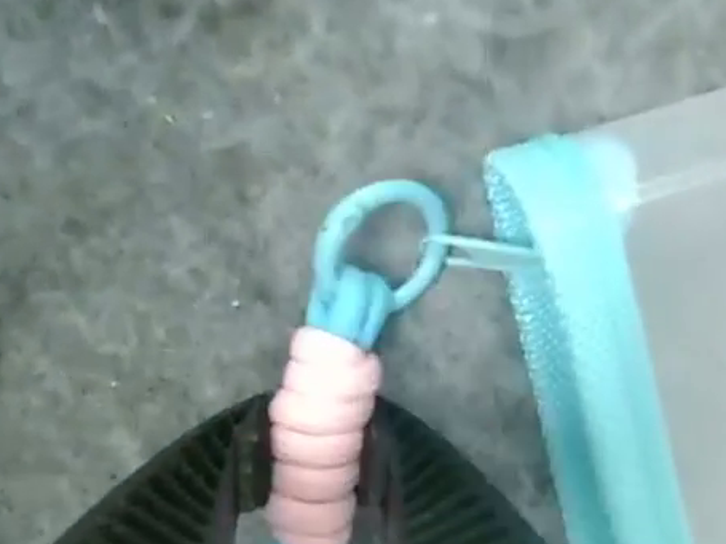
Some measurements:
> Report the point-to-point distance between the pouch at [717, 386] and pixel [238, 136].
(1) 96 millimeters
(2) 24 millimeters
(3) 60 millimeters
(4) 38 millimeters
1
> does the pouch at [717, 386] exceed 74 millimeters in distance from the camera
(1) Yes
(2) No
1
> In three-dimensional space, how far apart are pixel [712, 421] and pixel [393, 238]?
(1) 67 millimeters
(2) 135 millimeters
1
